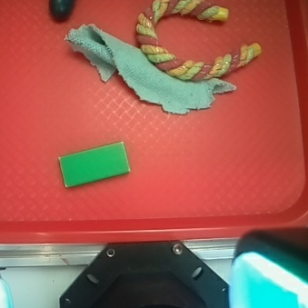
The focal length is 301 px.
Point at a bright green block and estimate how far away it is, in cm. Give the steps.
Pixel: (92, 165)
Opposite edges: (61, 173), (127, 156)
Size in pixels = sqrt((127 - 61)^2 + (173 - 156)^2) = 68 px
True size: about 6.1 cm
Distance = focal length * true size / size in pixels = 301 * 6.1 / 68 = 27.0 cm
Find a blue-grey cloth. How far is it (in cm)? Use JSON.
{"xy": [146, 68], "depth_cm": 26.3}
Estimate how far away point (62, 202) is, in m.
0.271
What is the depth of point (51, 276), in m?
0.271
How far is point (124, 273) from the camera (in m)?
0.253
